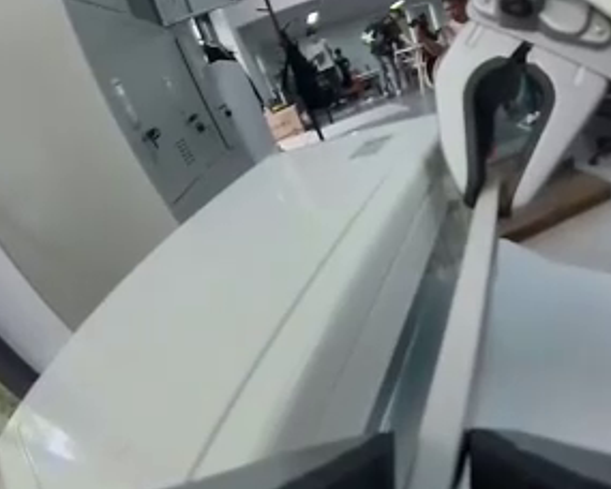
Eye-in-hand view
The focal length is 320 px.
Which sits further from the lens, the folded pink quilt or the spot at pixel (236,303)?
not in view

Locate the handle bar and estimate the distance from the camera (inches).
(455,333), 4.4 inches

